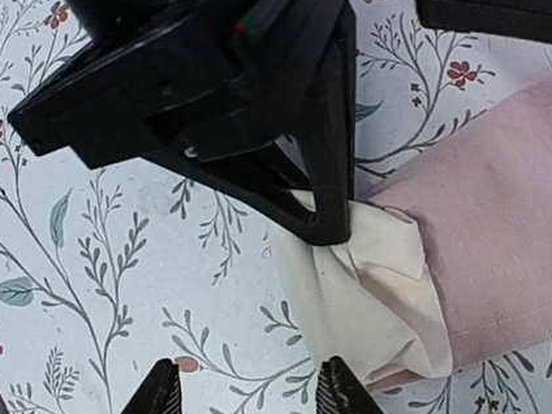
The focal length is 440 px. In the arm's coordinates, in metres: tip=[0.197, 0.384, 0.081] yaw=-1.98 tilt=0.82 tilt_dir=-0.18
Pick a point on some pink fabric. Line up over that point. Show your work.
Pink fabric: pixel (531, 205)
Going straight down, the gripper lands at: (292, 348)
Error right in the picture ≈ 0.096 m
Error up in the picture ≈ 0.044 m
Picture right, in the arm's axes = (cos(yaw), sin(yaw)) = (cos(-1.98), sin(-1.98)) = (-0.398, -0.917)
Picture up, in the arm's axes = (-sin(yaw), cos(yaw)) = (0.917, -0.398)
Move = error right × picture right + error up × picture up = 0.096 × (-0.398, -0.917) + 0.044 × (0.917, -0.398) = (0.002, -0.106) m
Target = tip + move = (0.197, 0.384) + (0.002, -0.106) = (0.199, 0.278) m
Distance to move = √(0.002² + (-0.106)²) = 0.106 m
Lined up to begin with (within 0.02 m)? 0.106 ≥ 0.02, so no
